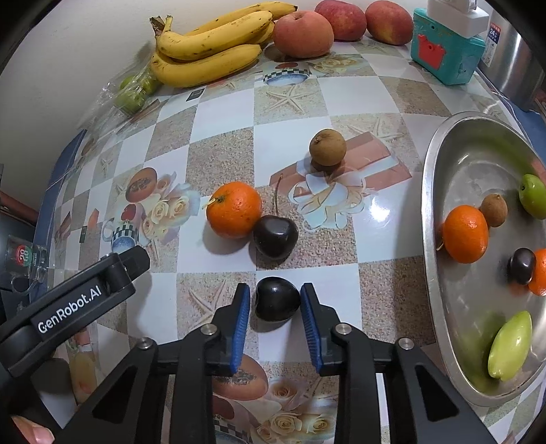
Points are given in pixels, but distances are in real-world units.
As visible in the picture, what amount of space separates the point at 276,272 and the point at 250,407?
100 millimetres

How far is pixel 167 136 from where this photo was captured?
202mm

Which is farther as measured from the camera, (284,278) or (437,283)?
(284,278)

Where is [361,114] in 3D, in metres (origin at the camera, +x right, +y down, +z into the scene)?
(0.075, -0.093, 0.153)

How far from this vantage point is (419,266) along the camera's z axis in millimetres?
111

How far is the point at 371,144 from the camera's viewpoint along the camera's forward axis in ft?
0.470

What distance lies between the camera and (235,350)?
0.069 m

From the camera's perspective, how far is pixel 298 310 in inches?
4.80

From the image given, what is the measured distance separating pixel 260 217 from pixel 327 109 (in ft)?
0.374

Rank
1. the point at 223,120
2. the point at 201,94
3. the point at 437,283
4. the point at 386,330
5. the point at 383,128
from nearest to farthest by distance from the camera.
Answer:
the point at 437,283 < the point at 386,330 < the point at 383,128 < the point at 223,120 < the point at 201,94

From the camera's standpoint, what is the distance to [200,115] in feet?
0.646

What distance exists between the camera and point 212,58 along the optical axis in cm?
19.4

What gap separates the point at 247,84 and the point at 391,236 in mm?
204

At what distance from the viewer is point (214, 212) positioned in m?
0.124

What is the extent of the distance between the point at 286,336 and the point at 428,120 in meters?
0.212

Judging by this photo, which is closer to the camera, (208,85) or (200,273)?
(200,273)

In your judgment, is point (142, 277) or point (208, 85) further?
point (208, 85)

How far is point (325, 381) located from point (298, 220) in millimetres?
108

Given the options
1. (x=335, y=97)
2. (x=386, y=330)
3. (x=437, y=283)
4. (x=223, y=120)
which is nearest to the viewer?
(x=437, y=283)

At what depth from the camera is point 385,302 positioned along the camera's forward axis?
0.110 m

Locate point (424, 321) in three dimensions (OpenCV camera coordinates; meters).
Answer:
(0.097, 0.062, 0.098)

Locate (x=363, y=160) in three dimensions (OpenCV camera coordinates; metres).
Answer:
(0.066, -0.045, 0.141)

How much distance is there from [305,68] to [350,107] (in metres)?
0.082
